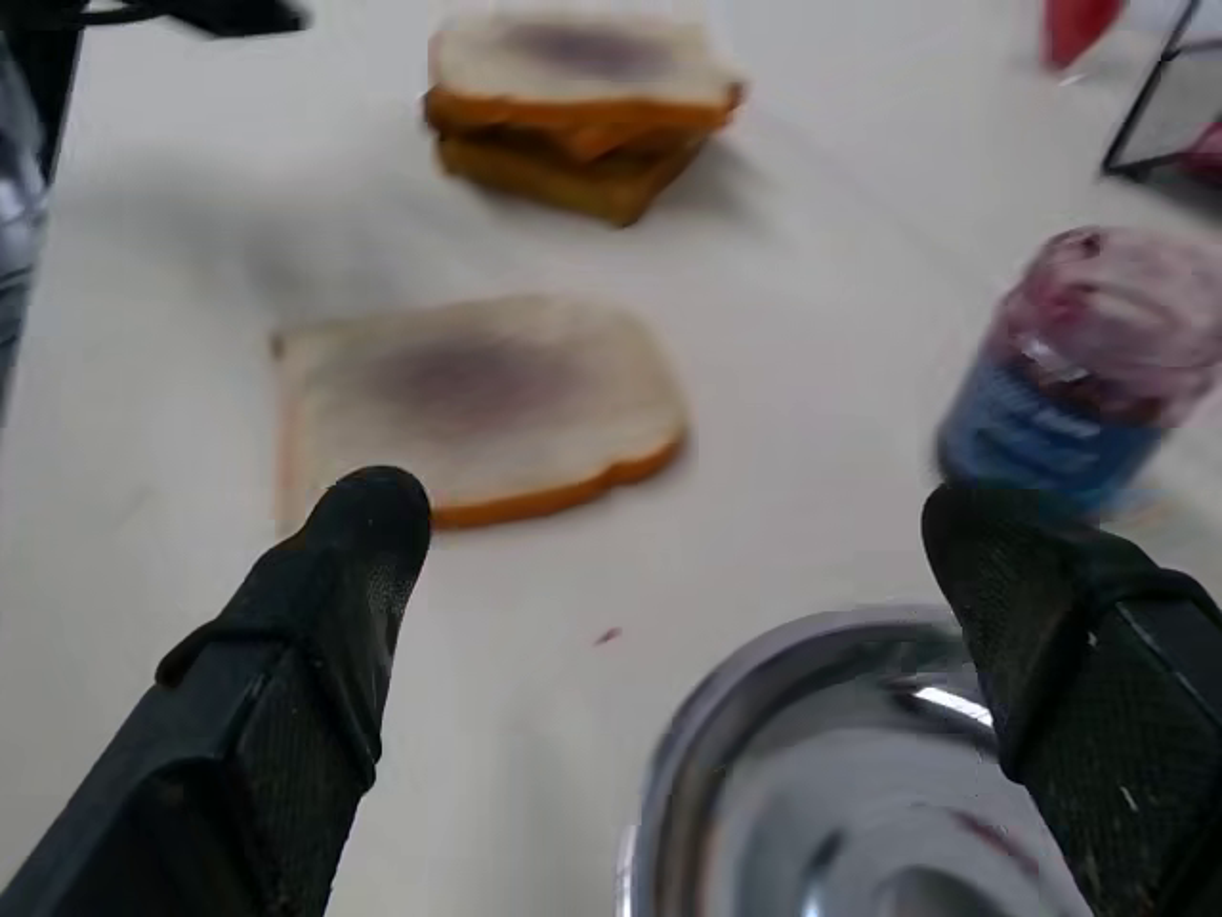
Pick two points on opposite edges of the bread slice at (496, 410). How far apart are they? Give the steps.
Real span ≈ 13.2 cm
Endpoints: (283, 435), (677, 390)
Apparent span = √((677 − 283)² + (435 − 390)²) = 397 px
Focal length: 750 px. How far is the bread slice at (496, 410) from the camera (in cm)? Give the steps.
Distance from the camera = focal length × real span / apparent span = 750 × 13.2 / 397 = 24.9 cm
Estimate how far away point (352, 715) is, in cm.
7.2
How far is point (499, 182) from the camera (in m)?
0.376
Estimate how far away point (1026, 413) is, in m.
0.210
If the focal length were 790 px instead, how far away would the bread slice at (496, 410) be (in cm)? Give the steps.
Distance from the camera = focal length × real span / apparent span = 790 × 13.2 / 397 = 26.3 cm
